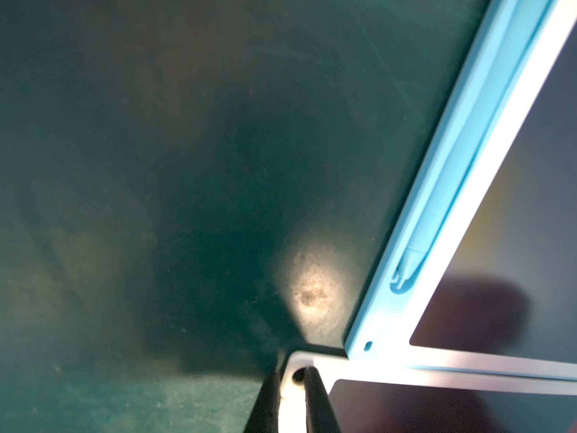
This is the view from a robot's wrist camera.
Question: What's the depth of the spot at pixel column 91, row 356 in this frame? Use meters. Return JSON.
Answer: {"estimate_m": 0.082}

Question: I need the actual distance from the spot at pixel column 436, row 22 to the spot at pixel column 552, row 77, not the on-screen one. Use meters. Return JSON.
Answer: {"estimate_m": 0.041}

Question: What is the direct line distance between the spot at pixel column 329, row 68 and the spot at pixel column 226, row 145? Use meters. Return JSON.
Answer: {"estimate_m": 0.033}

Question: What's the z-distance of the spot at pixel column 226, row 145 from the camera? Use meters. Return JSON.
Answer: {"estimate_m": 0.066}

